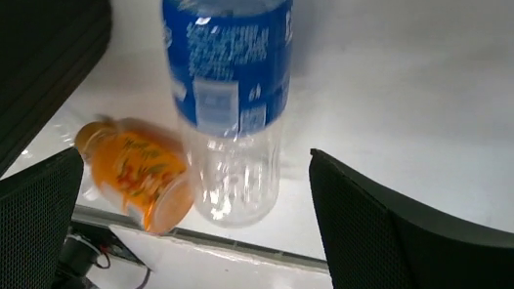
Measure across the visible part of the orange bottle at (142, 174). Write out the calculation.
Real size ≈ 12.5 cm
Endpoints: (84, 126), (187, 211)
Size in the image = √((187 - 84)² + (211 - 126)²) = 134 px
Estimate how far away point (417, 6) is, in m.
0.168
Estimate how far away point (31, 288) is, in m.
0.109
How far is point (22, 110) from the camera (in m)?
0.203
